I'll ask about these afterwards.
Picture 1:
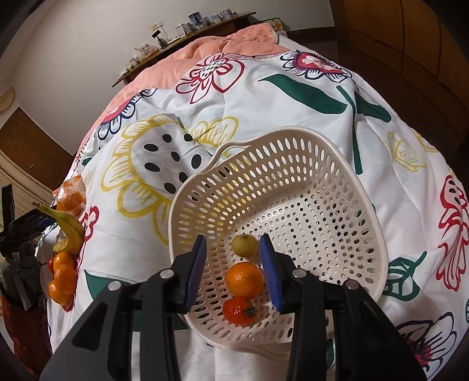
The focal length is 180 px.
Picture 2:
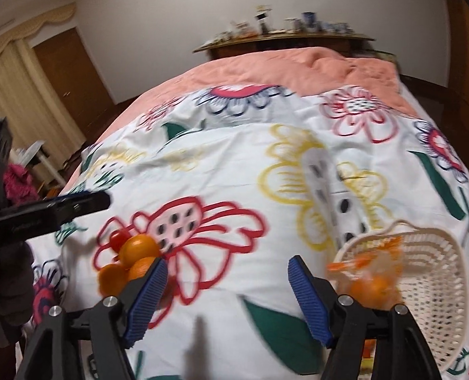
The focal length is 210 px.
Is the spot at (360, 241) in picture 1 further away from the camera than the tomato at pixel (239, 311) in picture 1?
Nope
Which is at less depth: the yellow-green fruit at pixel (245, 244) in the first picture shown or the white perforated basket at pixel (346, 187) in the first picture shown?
The white perforated basket
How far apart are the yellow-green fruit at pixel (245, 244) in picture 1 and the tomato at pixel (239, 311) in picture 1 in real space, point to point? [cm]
6.6 cm
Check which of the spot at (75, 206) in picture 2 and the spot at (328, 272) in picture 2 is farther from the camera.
The spot at (328, 272) in picture 2
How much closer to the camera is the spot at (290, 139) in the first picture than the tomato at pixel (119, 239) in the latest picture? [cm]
5.0 cm
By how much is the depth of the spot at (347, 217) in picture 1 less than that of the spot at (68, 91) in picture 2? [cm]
218.0 cm
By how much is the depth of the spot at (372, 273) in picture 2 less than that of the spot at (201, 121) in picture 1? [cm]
15.0 cm
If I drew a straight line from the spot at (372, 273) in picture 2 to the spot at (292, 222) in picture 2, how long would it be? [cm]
9.4 cm
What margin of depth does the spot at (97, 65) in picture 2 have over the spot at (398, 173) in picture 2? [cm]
243.1 cm
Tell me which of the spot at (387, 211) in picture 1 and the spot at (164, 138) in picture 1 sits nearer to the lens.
The spot at (387, 211) in picture 1
